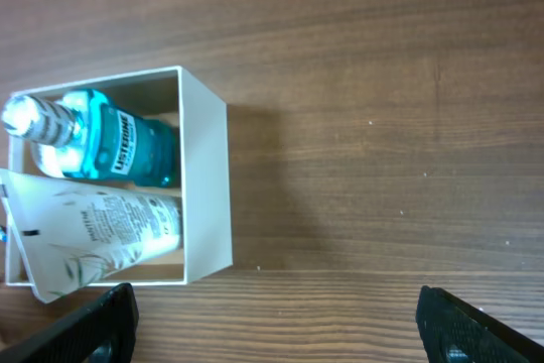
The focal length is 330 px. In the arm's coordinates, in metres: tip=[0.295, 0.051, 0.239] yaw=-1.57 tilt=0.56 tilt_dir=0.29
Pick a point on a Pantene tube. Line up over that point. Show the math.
Pantene tube: pixel (92, 228)
Where the gripper would land: (328, 238)
Gap right in the image ~ -0.139 m
Gap up in the image ~ 0.016 m
Image right, in the arm's axes = (cos(yaw), sin(yaw)) = (cos(-1.57), sin(-1.57)) = (0.001, -1.000)
Image up, in the arm's axes = (-sin(yaw), cos(yaw)) = (1.000, 0.001)
Move = gap right * image right + gap up * image up = -0.139 * (0.001, -1.000) + 0.016 * (1.000, 0.001) = (0.016, 0.139) m
Goal = tip + move = (0.295, 0.051) + (0.016, 0.139) = (0.311, 0.190) m
Distance to move = sqrt(0.016**2 + 0.139**2) = 0.140 m
Lined up already (within 0.02 m)? 0.140 >= 0.02, so no
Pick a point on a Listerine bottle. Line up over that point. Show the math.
Listerine bottle: pixel (114, 145)
Where the gripper would land: (328, 238)
Gap right in the image ~ -0.178 m
Gap up in the image ~ 0.084 m
Image right, in the arm's axes = (cos(yaw), sin(yaw)) = (cos(-1.57), sin(-1.57)) = (0.001, -1.000)
Image up, in the arm's axes = (-sin(yaw), cos(yaw)) = (1.000, 0.001)
Move = gap right * image right + gap up * image up = -0.178 * (0.001, -1.000) + 0.084 * (1.000, 0.001) = (0.084, 0.178) m
Goal = tip + move = (0.295, 0.051) + (0.084, 0.178) = (0.379, 0.229) m
Distance to move = sqrt(0.084**2 + 0.178**2) = 0.197 m
Lined up already (within 0.02 m)? 0.197 >= 0.02, so no
